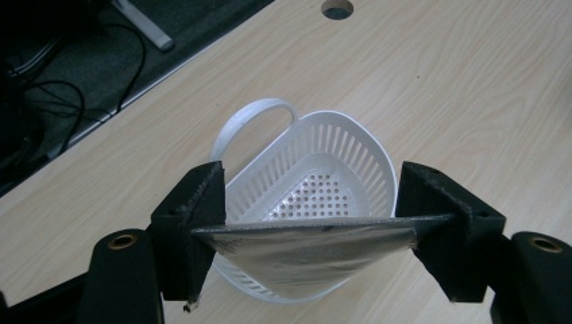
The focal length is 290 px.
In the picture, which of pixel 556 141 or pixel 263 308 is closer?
pixel 263 308

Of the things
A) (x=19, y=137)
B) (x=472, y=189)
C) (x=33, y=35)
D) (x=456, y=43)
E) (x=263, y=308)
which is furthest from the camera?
(x=33, y=35)

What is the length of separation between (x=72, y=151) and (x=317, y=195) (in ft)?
1.01

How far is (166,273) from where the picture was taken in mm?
72

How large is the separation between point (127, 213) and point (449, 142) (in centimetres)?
38.2

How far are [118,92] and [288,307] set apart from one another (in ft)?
4.14

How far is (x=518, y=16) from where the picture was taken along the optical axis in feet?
1.38

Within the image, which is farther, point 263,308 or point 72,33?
point 72,33

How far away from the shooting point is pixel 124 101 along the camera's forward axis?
1213mm

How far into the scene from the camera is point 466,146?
342 mm

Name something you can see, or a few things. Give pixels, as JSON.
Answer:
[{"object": "pouch", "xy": [310, 243]}]

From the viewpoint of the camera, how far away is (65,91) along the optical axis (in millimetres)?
1240

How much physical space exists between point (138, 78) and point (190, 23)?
0.37 meters

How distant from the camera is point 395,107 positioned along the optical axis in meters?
0.37

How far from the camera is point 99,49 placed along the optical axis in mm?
1326

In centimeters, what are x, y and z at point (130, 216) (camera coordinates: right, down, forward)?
(-17.3, 6.2, 32.5)

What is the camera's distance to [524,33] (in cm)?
40.9

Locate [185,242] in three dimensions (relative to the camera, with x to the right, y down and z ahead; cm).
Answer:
(-2.4, 1.9, 7.0)
